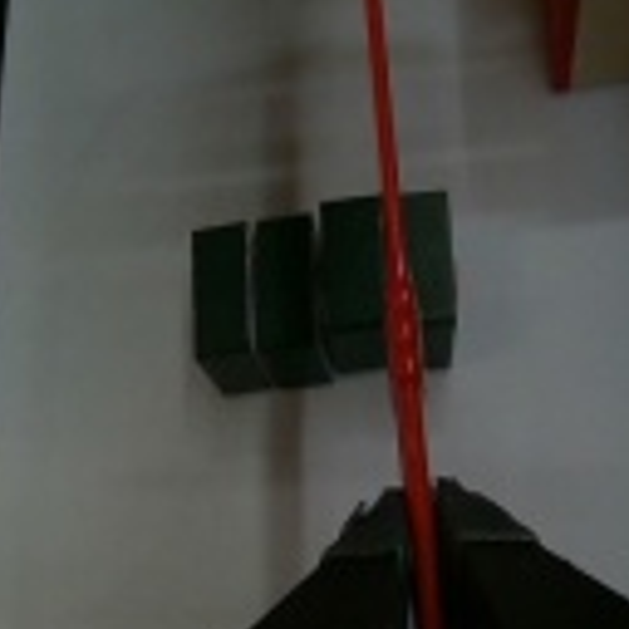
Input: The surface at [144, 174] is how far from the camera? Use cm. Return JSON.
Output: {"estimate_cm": 32.4}
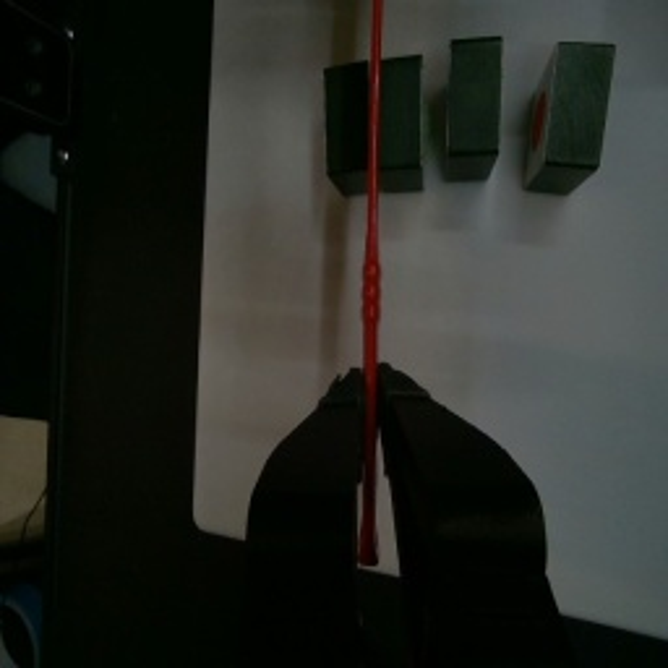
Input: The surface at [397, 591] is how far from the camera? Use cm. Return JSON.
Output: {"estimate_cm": 21.5}
